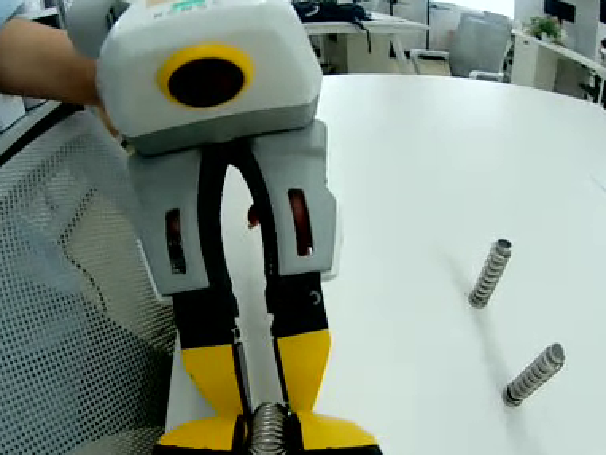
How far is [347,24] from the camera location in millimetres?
1795

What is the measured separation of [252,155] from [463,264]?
21.5 cm

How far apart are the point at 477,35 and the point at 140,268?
2.758 metres

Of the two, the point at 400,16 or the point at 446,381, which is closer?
the point at 446,381

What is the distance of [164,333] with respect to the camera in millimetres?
266

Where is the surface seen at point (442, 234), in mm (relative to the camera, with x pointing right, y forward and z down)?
(131, 296, 5)

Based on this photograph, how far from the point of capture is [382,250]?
0.928 feet

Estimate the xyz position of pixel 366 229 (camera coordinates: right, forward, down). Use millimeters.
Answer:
(58, 304, 2)

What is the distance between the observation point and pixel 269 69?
0.307ft

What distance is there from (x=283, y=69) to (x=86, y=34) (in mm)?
72

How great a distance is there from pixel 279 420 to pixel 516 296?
0.741ft

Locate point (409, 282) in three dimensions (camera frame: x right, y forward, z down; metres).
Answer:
(0.085, 0.254, 0.042)

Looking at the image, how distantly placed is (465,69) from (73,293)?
2.406 metres

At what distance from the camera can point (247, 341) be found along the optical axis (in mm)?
220

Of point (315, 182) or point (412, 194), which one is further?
point (412, 194)

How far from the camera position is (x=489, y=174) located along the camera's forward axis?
0.377 meters

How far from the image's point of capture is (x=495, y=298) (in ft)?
0.777

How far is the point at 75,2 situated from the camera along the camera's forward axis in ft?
0.248

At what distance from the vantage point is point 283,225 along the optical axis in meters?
0.131

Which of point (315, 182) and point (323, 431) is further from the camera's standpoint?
point (315, 182)

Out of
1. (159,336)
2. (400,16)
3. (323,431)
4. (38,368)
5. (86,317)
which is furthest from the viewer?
(400,16)

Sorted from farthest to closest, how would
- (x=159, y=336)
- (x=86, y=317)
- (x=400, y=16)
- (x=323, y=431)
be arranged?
(x=400, y=16), (x=159, y=336), (x=86, y=317), (x=323, y=431)

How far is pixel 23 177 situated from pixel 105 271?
0.106 m
